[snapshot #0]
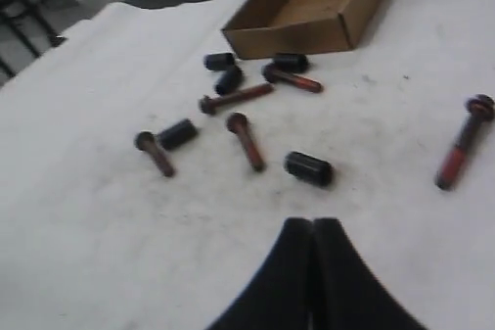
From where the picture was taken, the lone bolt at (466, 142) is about 0.32 meters away.
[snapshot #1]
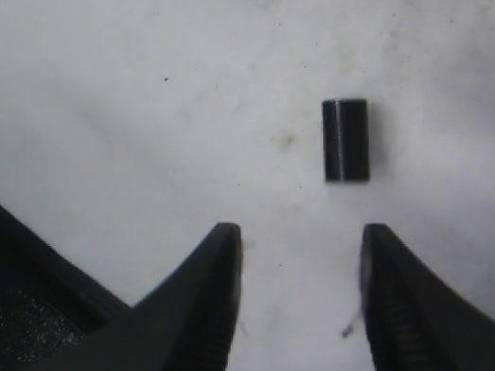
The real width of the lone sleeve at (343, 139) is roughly 0.02 meters.
